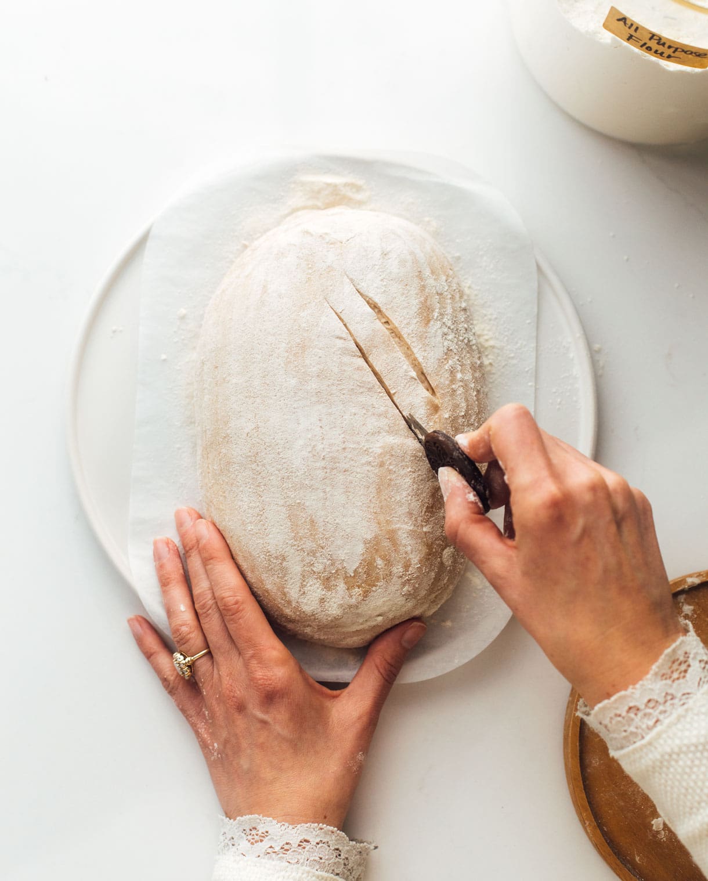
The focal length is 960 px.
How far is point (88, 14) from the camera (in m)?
0.586
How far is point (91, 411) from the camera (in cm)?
55.8
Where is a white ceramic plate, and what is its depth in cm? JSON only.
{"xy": [120, 364], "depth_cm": 55.9}
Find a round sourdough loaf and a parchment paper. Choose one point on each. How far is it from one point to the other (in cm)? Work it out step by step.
Round sourdough loaf: at (336, 419), depth ≈ 50.3 cm
Parchment paper: at (200, 272), depth ≈ 55.4 cm
Gap in the image plane ≈ 11.8 cm
Depth gap = 55.4 - 50.3 = 5.1 cm
Distance = √(gap in the image plane² + depth gap²) = √(11.8² + 5.1²) = 12.9 cm
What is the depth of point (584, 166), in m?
0.583
